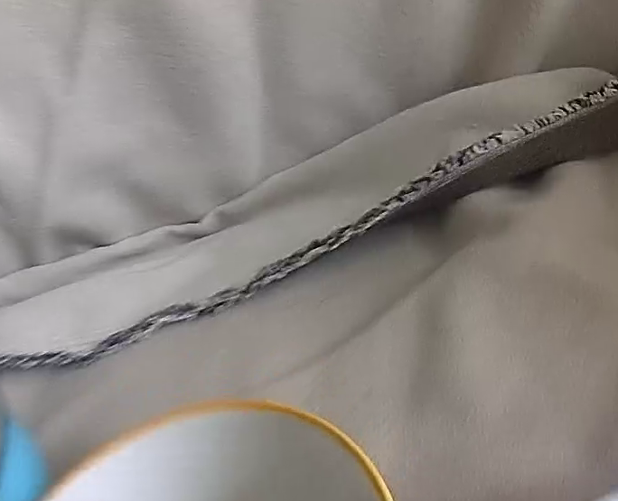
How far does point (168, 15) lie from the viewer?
35.7cm

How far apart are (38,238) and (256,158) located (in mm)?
153

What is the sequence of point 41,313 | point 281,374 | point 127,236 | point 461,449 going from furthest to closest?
point 127,236 → point 41,313 → point 281,374 → point 461,449

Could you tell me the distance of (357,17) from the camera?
363 millimetres

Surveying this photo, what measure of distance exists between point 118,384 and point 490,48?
275 mm

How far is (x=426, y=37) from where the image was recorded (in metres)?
0.37

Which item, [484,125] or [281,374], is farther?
[484,125]

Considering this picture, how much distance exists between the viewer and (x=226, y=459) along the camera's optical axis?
165mm

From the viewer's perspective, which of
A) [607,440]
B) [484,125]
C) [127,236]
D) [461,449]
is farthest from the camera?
[127,236]

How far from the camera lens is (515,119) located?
0.34m

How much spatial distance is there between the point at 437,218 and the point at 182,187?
17.1cm

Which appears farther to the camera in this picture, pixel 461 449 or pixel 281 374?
pixel 281 374

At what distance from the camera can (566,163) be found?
31.4 cm

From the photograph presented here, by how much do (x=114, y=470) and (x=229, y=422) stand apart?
0.04 meters

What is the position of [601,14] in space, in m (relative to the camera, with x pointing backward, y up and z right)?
(-0.350, 0.143, 0.165)

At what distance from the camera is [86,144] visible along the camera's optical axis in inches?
15.39

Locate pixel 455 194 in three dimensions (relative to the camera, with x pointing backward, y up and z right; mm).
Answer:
(-317, 28, 69)

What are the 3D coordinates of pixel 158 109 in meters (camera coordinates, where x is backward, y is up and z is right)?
(-0.386, 0.085, -0.087)

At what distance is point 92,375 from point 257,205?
0.15 meters

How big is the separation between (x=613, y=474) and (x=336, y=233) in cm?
17.2

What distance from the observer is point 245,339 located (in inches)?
12.49

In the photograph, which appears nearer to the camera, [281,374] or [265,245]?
[281,374]

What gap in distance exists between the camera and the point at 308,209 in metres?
0.38
